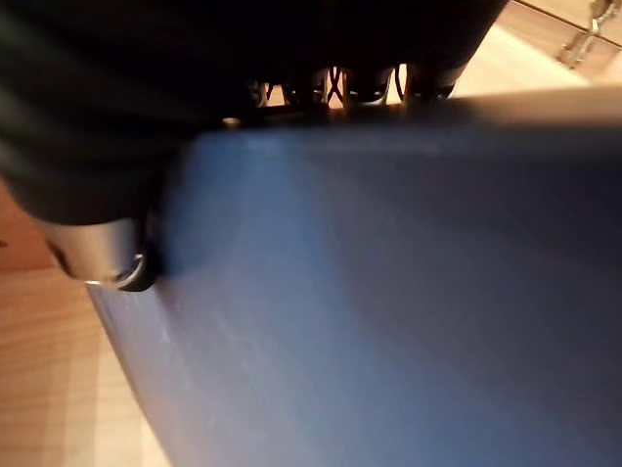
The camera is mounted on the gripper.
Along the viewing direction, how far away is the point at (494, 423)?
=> 4.7 centimeters.
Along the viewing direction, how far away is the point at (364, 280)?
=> 5.3 centimeters.
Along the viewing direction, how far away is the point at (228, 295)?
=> 7.7 centimeters.
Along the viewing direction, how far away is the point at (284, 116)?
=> 6.1 centimeters.
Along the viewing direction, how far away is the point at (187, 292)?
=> 8.8 centimeters.
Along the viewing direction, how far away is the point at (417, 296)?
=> 4.8 centimeters.
